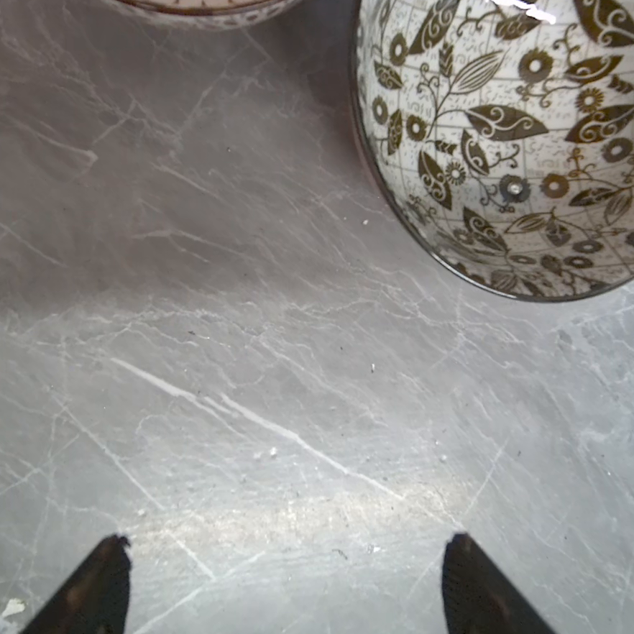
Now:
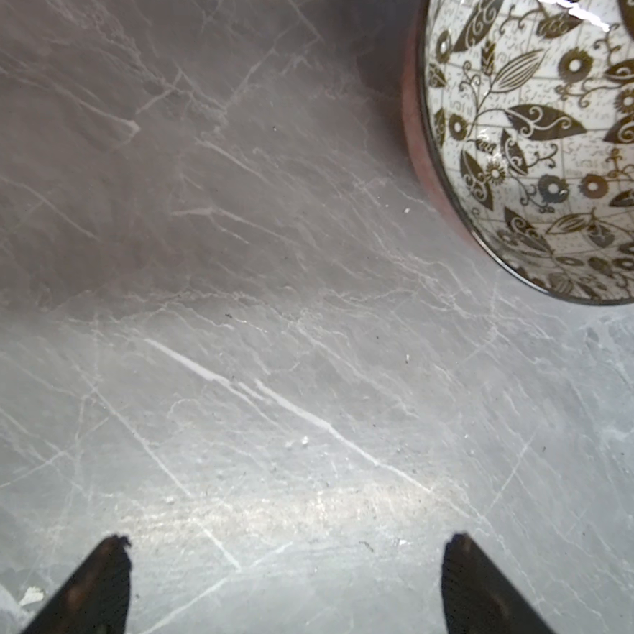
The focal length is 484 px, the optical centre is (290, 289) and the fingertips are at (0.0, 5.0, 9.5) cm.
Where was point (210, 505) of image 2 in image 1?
[181, 517]
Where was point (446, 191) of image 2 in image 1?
[387, 200]
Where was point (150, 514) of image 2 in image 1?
[124, 526]
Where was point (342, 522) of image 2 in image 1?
[314, 530]
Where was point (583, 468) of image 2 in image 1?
[561, 471]
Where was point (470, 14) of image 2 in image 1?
[425, 16]
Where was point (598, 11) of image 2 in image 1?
[555, 12]
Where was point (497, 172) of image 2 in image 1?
[457, 172]
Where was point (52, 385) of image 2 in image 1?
[24, 406]
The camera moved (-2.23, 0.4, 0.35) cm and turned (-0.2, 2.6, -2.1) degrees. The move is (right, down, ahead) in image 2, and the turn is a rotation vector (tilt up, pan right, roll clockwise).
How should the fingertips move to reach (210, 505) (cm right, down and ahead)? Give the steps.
Match in image 1: (181, 517)
Lens distortion: small
Without the rotation = (181, 517) rotated by (0.2, -2.6, 2.1) degrees = (149, 513)
Parallax in x = 149 - 210 = -61 px
Pixels from centre = 149 - 290 = -141 px
Depth = (focal length * move right - pixels from centre * move ahead) / parallax = (484 * (-2.23) - (-141) * 0.35) / (-61) = (-1079.32 - (-49.35)) / (-61) = -1029.97 / (-61) = 16.9 cm
Right of the camera: about -2.8 cm
Down from the camera: about 7.1 cm
Offset = (right, down, depth) - fingertips = (-2.8, 7.1, 16.9) - (0.0, 5.0, 9.5) = (-2.8, 2.1, 7.4) cm
If I closed now, would that point be between the fingertips? no
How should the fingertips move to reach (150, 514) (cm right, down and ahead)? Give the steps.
Match in image 1: (124, 526)
Lens distortion: small
Without the rotation = (124, 526) rotated by (0.2, -2.6, 2.1) degrees = (91, 521)
Parallax in x = 91 - 150 = -59 px
Pixels from centre = 91 - 290 = -199 px
Depth = (focal length * move right - pixels from centre * move ahead) / parallax = (484 * (-2.23) - (-199) * 0.35) / (-59) = (-1079.32 - (-69.65)) / (-59) = -1009.67 / (-59) = 17.1 cm
Right of the camera: about -4.9 cm
Down from the camera: about 7.4 cm
Offset = (right, down, depth) - fingertips = (-4.9, 7.4, 17.1) - (0.0, 5.0, 9.5) = (-4.9, 2.4, 7.6) cm
If I closed now, would that point be between the fingertips? no
